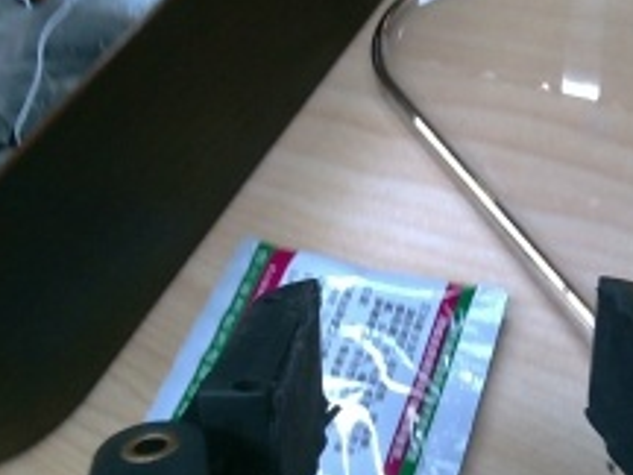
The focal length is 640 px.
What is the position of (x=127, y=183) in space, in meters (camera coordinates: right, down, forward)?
(-0.046, -0.013, 0.166)

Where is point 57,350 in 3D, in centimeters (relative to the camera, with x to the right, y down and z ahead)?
(-6.3, 2.8, 16.6)

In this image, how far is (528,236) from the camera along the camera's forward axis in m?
0.17

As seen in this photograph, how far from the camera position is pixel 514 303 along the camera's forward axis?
0.16 meters

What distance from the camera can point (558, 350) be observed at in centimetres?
15.0

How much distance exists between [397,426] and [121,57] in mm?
106

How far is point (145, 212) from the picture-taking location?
174 mm

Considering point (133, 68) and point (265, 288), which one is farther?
point (265, 288)

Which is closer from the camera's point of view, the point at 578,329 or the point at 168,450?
the point at 168,450

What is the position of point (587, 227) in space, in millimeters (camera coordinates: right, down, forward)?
(74, -3, 166)

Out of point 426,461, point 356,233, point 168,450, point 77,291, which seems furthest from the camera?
point 356,233

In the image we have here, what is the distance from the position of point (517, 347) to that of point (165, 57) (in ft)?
0.37

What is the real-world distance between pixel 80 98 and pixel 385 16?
12.2cm

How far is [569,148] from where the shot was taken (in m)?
0.18

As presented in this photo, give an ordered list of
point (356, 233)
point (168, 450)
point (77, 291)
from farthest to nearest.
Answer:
point (356, 233)
point (77, 291)
point (168, 450)

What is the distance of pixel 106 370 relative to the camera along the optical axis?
182 millimetres

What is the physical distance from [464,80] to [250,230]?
0.08 m

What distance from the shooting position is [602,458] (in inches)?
5.26

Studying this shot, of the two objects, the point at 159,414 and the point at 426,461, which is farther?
the point at 159,414

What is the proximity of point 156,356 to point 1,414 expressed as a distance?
0.04m

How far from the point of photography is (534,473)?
0.446 ft

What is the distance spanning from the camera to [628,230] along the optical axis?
16.2 cm

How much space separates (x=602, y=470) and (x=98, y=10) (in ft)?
0.55
